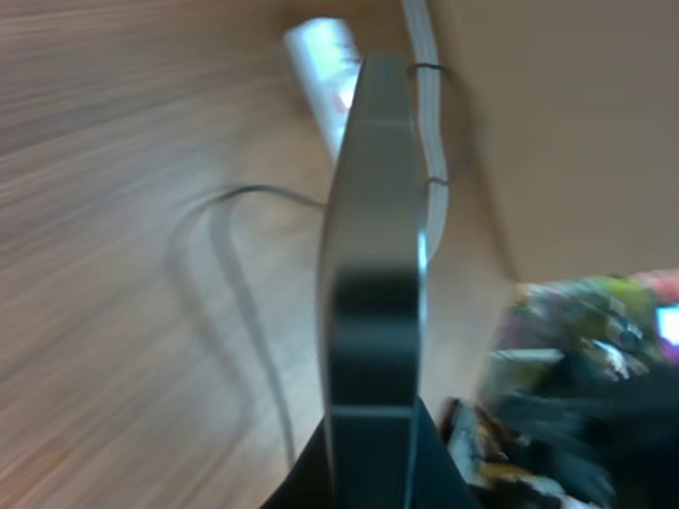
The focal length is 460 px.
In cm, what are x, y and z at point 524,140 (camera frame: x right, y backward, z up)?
(33.0, -79.2, 20.4)

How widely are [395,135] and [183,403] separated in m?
0.311

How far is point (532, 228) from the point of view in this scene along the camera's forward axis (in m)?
0.861

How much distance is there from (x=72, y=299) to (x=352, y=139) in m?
0.271

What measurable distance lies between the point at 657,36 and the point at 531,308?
1.939 meters

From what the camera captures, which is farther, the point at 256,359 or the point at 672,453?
the point at 256,359

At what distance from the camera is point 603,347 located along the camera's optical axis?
6.327 ft

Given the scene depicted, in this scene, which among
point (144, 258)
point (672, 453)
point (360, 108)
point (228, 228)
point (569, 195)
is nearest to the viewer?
point (360, 108)

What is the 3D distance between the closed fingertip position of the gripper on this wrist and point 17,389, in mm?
244

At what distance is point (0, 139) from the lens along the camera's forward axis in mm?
264

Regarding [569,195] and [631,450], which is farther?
[569,195]

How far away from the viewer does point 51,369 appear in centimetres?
27.1

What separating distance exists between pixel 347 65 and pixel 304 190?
5.81 inches

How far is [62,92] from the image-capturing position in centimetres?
29.0

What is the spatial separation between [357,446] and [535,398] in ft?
0.472

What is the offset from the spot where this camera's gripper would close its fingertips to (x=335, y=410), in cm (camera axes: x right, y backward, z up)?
(-0.8, 4.1, 1.6)

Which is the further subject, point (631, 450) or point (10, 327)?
point (10, 327)

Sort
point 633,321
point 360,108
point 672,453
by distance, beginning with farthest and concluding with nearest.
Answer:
point 633,321 → point 672,453 → point 360,108

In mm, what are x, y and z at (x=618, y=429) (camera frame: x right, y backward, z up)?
(121, -187, -76)

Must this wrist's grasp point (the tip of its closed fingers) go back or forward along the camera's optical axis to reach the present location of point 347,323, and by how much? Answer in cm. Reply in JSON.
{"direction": "back", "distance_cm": 4.6}

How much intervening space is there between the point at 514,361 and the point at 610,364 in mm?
489

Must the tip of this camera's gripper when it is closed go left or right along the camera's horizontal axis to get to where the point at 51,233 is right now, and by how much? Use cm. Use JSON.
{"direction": "left", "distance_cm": 17.3}

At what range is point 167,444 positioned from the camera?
318 mm

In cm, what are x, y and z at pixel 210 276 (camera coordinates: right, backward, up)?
(-9.7, -35.7, -1.7)

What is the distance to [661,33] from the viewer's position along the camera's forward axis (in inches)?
24.56

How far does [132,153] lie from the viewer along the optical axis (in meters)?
0.320

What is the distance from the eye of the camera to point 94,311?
291 mm
